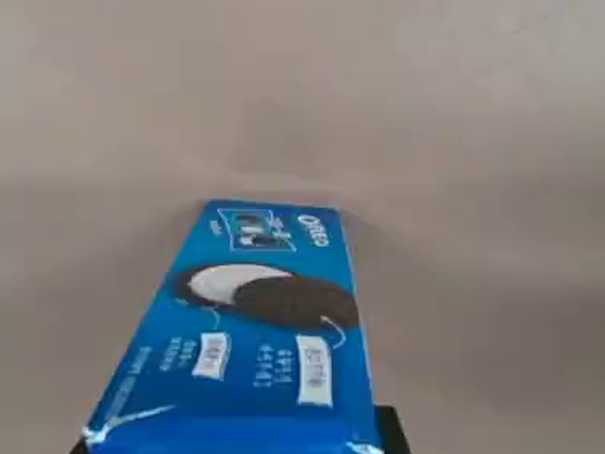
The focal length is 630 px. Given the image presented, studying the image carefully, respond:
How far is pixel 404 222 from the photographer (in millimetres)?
291

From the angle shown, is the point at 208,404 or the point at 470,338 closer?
the point at 208,404

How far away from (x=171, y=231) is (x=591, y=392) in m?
0.219

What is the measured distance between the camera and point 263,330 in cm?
14.9

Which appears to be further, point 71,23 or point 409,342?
point 409,342

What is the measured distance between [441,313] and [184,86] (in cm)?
15.9

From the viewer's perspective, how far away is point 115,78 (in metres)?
0.274

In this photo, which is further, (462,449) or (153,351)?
(462,449)

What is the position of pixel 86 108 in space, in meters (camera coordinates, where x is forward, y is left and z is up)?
(0.276, 0.097, 0.053)

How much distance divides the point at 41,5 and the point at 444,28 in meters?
0.176

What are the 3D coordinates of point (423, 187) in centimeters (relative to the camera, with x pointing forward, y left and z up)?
(28.8, -5.5, 1.8)

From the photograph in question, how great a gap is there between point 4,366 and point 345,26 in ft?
0.739

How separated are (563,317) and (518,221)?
54 millimetres

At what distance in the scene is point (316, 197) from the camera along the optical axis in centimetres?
28.7

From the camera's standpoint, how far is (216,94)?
0.277 m

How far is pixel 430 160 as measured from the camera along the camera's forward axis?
28.6cm

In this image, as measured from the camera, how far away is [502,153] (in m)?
0.286

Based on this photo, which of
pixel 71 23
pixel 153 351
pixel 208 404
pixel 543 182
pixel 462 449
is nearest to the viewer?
pixel 208 404

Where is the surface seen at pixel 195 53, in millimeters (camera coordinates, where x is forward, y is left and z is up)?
(274, 47, 76)

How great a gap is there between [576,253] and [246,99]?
6.69 inches

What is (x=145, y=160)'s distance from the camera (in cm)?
28.1

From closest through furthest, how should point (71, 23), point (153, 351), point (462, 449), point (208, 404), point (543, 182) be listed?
point (208, 404), point (153, 351), point (71, 23), point (543, 182), point (462, 449)

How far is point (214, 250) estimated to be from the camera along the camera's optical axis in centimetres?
20.9
